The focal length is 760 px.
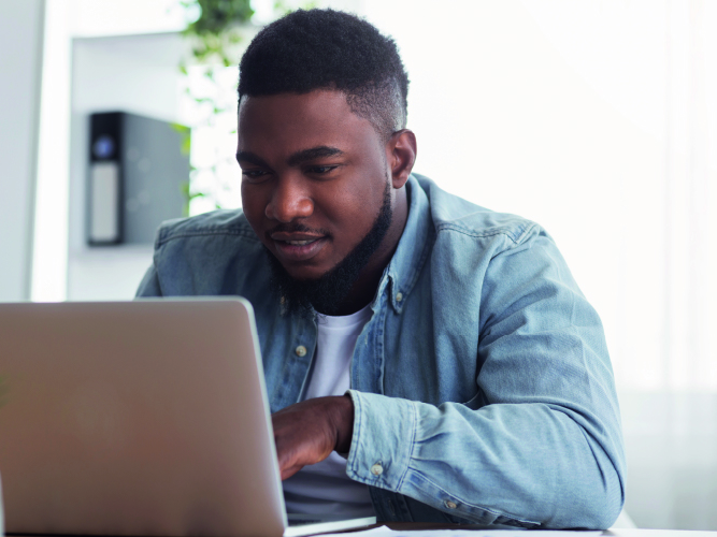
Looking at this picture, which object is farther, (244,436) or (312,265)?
(312,265)

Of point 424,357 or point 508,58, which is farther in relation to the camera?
point 508,58

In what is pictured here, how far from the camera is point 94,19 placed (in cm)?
249

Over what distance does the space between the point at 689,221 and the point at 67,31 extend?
6.45ft

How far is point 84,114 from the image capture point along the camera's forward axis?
7.59 ft

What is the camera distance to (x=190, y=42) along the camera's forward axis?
2225 mm

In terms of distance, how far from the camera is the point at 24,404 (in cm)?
60

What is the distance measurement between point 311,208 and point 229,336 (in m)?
0.53

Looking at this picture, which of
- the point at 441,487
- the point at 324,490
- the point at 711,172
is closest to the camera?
the point at 441,487

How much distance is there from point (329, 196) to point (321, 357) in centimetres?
26

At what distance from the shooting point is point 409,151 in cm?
121

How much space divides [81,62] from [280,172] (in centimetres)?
154

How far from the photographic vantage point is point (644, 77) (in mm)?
2050

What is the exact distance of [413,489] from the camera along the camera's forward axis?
79 cm

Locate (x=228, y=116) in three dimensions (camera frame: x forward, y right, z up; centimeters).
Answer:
(217, -37, 44)

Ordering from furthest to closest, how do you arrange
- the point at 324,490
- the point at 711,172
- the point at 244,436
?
the point at 711,172
the point at 324,490
the point at 244,436

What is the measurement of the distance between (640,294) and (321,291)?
1229mm

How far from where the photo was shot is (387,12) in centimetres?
222

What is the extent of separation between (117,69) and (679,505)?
2101 millimetres

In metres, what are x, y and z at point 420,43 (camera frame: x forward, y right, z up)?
(2.19, 0.18, 0.65)

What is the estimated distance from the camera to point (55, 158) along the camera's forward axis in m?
2.42

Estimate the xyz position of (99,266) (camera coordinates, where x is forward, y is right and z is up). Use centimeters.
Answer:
(233, -79, 0)

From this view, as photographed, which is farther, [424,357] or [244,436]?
[424,357]
